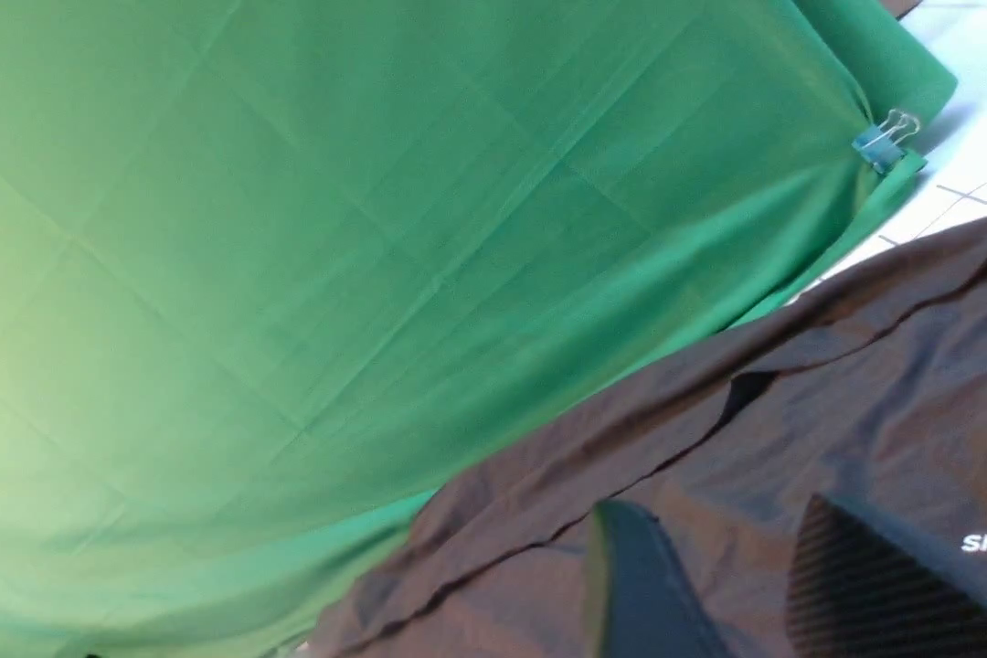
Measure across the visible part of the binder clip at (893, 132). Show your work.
True span ≈ 4.6 cm
Endpoints: (866, 160), (911, 115)
Apparent span = √((911 - 866)² + (160 - 115)²) = 64 px
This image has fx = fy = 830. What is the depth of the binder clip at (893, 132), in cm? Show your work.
Depth = focal length × true span / apparent span = 830 × 4.6 / 64 = 59.7 cm
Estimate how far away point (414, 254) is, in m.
0.66
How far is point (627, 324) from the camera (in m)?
0.67
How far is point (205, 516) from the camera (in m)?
0.78
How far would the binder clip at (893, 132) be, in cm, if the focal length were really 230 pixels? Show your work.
Depth = focal length × true span / apparent span = 230 × 4.6 / 64 = 16.5 cm
